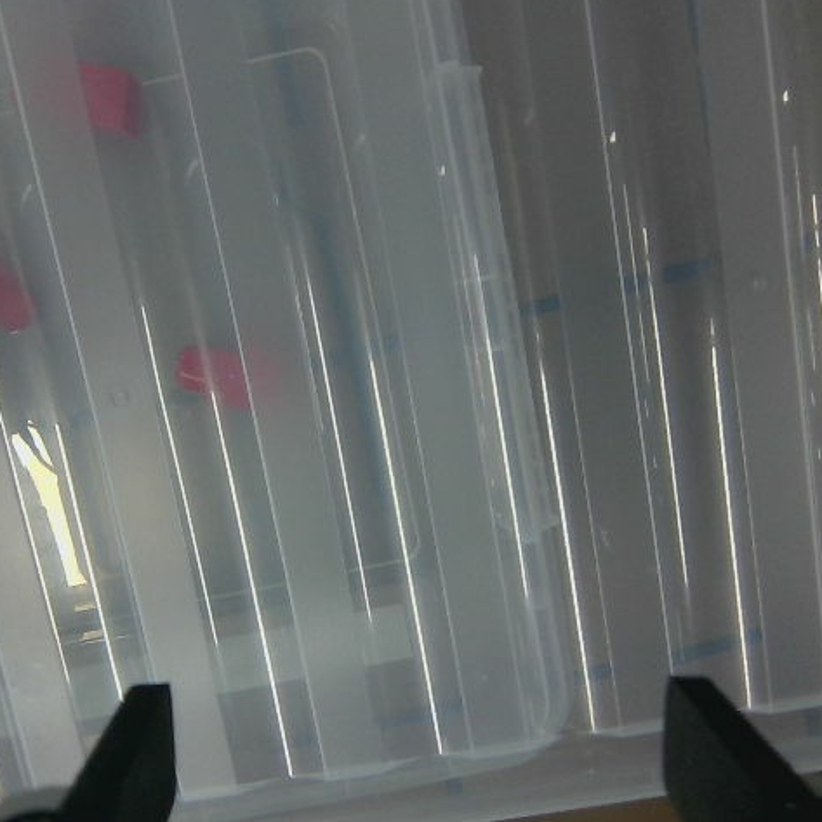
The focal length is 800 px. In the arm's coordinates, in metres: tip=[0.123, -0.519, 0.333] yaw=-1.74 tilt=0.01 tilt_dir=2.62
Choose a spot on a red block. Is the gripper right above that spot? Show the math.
Red block: pixel (113, 94)
Where the gripper would land: (386, 502)
Gap right in the image ≈ -0.103 m
Gap up in the image ≈ 0.165 m
Image right, in the arm's axes = (cos(yaw), sin(yaw)) = (cos(-1.74), sin(-1.74)) = (-0.168, -0.986)
Image up, in the arm's axes = (-sin(yaw), cos(yaw)) = (0.986, -0.168)
Move = gap right * image right + gap up * image up = -0.103 * (-0.168, -0.986) + 0.165 * (0.986, -0.168) = (0.180, 0.074) m
New position = tip + move = (0.123, -0.519) + (0.180, 0.074) = (0.303, -0.445) m
Length of the move = sqrt(0.180^2 + 0.074^2) = 0.195 m
Lined up (within 0.02 m)? 0.195 >= 0.02, so no
